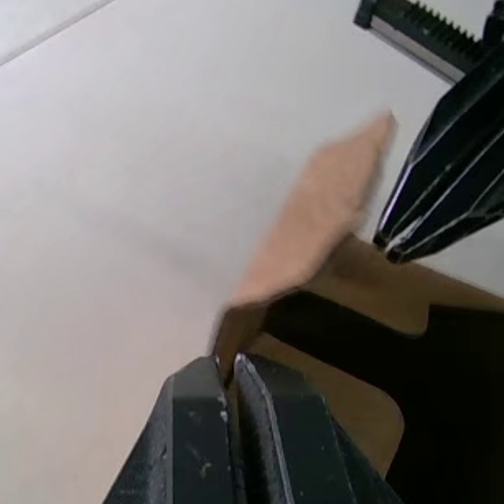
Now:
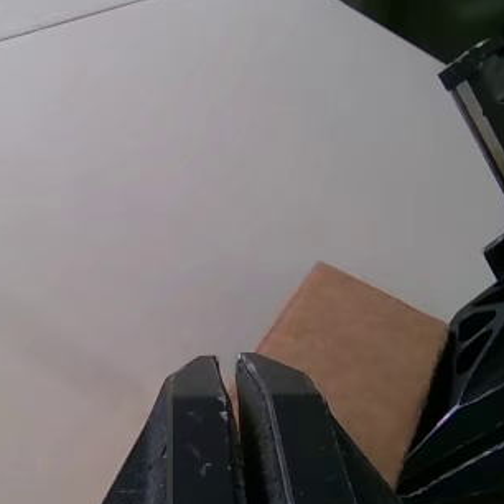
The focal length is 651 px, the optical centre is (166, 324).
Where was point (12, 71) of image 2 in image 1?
[51, 71]
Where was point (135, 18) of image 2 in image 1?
out of view
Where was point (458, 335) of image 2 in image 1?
moved
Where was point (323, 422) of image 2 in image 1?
on the gripper
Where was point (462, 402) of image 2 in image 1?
moved
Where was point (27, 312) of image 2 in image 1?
[101, 295]
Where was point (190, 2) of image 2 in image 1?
out of view
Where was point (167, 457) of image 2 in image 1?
on the gripper
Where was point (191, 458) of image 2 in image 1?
on the gripper
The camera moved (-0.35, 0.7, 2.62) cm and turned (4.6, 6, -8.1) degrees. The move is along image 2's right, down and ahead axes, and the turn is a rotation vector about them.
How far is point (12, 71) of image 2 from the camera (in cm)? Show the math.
In image 1: (51, 71)
Lens distortion: small
Without the rotation = (51, 71) rotated by (-4.6, -6, 8.1) degrees = (17, 107)
Parallax in y = 107 - 71 = 36 px
Pixels from centre = 107 - 324 = -217 px
Depth = (focal length * move down - pixels from centre * move ahead) / parallax = (651 * 0.7 - (-217) * 2.62) / 36 = (455.7 - (-568.54)) / 36 = 1024.24 / 36 = 28.5 cm
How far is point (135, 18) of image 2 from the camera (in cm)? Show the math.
In image 1: out of view, so can't triangulate
Estimated depth ≈ 36.9 cm
